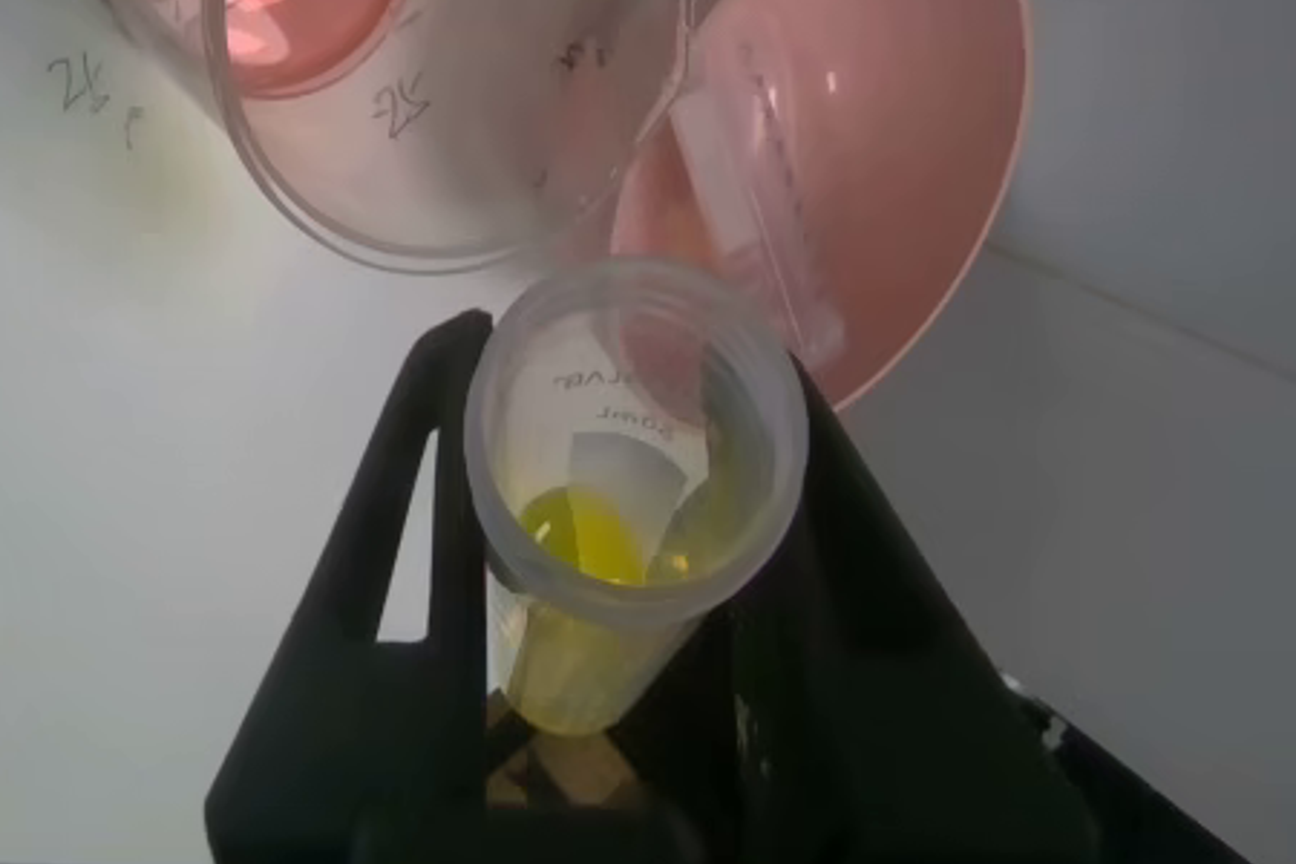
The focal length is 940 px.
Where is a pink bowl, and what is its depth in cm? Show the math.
Position in the image: (862, 33)
Edges: (750, 186), (1026, 77)
Apparent size = √((1026 − 750)² + (186 − 77)²) = 297 px
Actual size ≈ 8.2 cm
Depth = focal length × actual size ÷ apparent size = 940 × 8.2 ÷ 297 = 26.0 cm
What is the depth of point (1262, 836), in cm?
54.6
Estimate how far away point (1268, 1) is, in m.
0.26
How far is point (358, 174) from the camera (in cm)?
25.1
